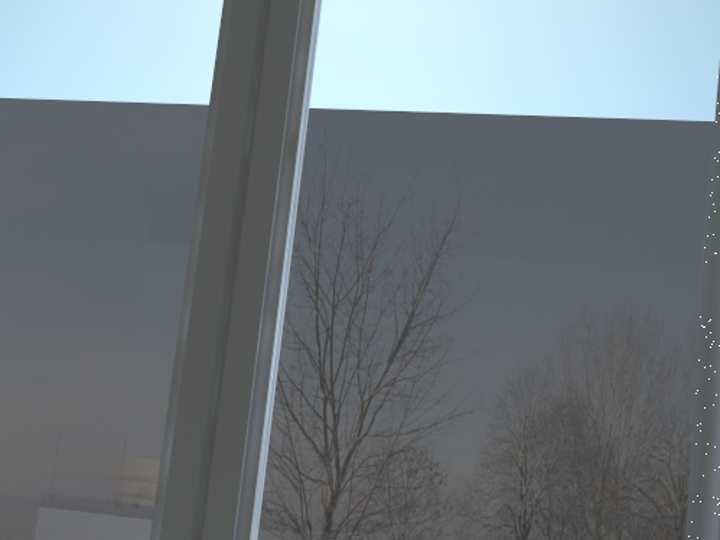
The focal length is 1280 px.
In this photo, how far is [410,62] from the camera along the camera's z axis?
269 cm

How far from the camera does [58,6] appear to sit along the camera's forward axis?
9.52ft

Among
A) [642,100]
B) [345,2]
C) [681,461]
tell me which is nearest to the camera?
[681,461]

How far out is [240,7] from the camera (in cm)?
276

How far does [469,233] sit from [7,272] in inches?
40.1

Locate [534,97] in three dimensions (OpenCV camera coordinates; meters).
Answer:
(0.36, -0.35, 2.61)

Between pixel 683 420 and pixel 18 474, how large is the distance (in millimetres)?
1365

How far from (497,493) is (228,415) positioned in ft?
1.83

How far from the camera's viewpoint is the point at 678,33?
2.57 m

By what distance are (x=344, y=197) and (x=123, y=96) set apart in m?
0.57

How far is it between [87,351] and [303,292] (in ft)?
1.60

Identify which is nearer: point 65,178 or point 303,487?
point 303,487

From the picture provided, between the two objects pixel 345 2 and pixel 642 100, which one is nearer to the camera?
pixel 642 100

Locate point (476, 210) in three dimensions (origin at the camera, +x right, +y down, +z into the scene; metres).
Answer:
(0.24, -0.12, 2.59)

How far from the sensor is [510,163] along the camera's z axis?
2.59 metres

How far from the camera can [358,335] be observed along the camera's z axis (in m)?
2.59

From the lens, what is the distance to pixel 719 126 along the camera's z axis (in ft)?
7.89

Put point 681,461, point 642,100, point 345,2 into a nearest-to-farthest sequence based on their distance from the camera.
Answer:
point 681,461, point 642,100, point 345,2

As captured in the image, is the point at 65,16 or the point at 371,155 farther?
the point at 65,16

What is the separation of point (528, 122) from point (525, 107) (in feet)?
0.10

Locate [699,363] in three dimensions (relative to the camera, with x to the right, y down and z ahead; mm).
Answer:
(613, 168, 2319)

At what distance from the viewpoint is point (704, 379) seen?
2.31 m

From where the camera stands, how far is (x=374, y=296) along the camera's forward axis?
2.60 meters
